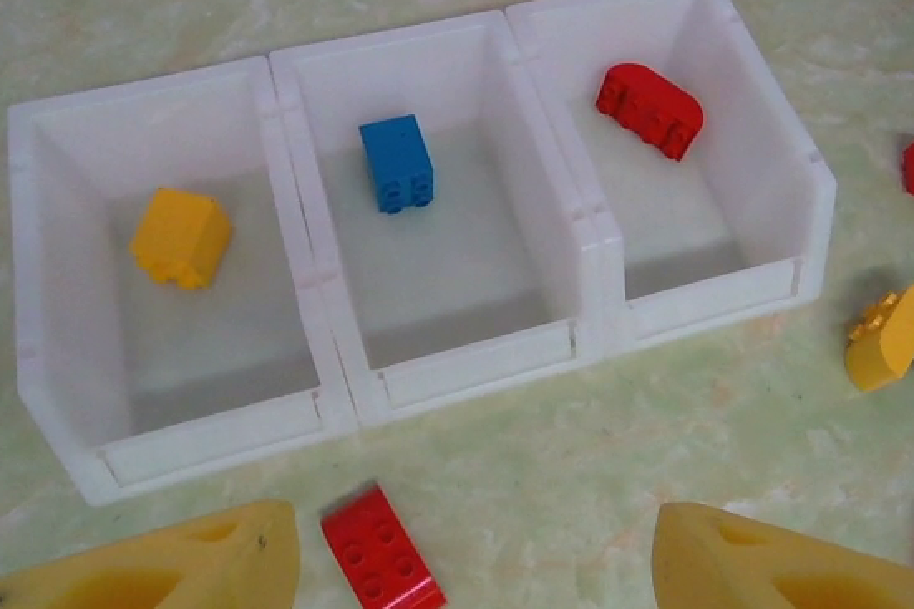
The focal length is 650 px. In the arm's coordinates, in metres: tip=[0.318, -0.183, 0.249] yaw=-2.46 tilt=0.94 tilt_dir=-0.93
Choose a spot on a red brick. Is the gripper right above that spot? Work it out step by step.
Red brick: pixel (382, 561)
Going straight down, the gripper lands at: (446, 560)
Offset right in the picture ≈ -0.029 m
Offset up in the picture ≈ -0.001 m
Picture right, in the arm's axes = (cos(yaw), sin(yaw)) = (cos(-2.46), sin(-2.46)) = (-0.777, -0.630)
Picture up, in the arm's axes = (-sin(yaw), cos(yaw)) = (0.630, -0.777)
Move = offset right × picture right + offset up × picture up = -0.029 × (-0.777, -0.630) + (-0.001) × (0.630, -0.777) = (0.022, 0.019) m
Target = tip + move = (0.318, -0.183) + (0.022, 0.019) = (0.340, -0.164) m
Distance to move = √(0.022² + 0.019²) = 0.029 m
Lined up (within 0.02 m)? 0.029 ≥ 0.02, so no
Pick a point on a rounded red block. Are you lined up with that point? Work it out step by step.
Rounded red block: pixel (651, 110)
Going straight down, the gripper lands at: (446, 560)
Offset right in the picture ≈ 0.111 m
Offset up in the picture ≈ 0.241 m
Picture right, in the arm's axes = (cos(yaw), sin(yaw)) = (cos(-2.46), sin(-2.46)) = (-0.777, -0.630)
Picture up, in the arm's axes = (-sin(yaw), cos(yaw)) = (0.630, -0.777)
Move = offset right × picture right + offset up × picture up = 0.111 × (-0.777, -0.630) + 0.241 × (0.630, -0.777) = (0.066, -0.257) m
Target = tip + move = (0.318, -0.183) + (0.066, -0.257) = (0.384, -0.440) m
Distance to move = √(0.066² + (-0.257)²) = 0.265 m
Lined up (within 0.02 m)? 0.265 ≥ 0.02, so no
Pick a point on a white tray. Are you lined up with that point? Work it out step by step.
White tray: pixel (468, 374)
Going straight down, the gripper lands at: (446, 560)
Offset right in the picture ≈ 0.007 m
Offset up in the picture ≈ 0.079 m
Picture right, in the arm's axes = (cos(yaw), sin(yaw)) = (cos(-2.46), sin(-2.46)) = (-0.777, -0.630)
Picture up, in the arm's axes = (-sin(yaw), cos(yaw)) = (0.630, -0.777)
Move = offset right × picture right + offset up × picture up = 0.007 × (-0.777, -0.630) + 0.079 × (0.630, -0.777) = (0.044, -0.066) m
Target = tip + move = (0.318, -0.183) + (0.044, -0.066) = (0.362, -0.249) m
Distance to move = √(0.044² + (-0.066)²) = 0.079 m
Lined up (within 0.02 m)? 0.079 ≥ 0.02, so no
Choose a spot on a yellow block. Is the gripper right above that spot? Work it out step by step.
Yellow block: pixel (179, 239)
Going straight down, the gripper lands at: (446, 560)
Offset right in the picture ≈ -0.140 m
Offset up in the picture ≈ 0.145 m
Picture right, in the arm's axes = (cos(yaw), sin(yaw)) = (cos(-2.46), sin(-2.46)) = (-0.777, -0.630)
Picture up, in the arm's axes = (-sin(yaw), cos(yaw)) = (0.630, -0.777)
Move = offset right × picture right + offset up × picture up = -0.140 × (-0.777, -0.630) + 0.145 × (0.630, -0.777) = (0.200, -0.024) m
Target = tip + move = (0.318, -0.183) + (0.200, -0.024) = (0.518, -0.207) m
Distance to move = √(0.200² + (-0.024)²) = 0.201 m
Lined up (within 0.02 m)? 0.201 ≥ 0.02, so no
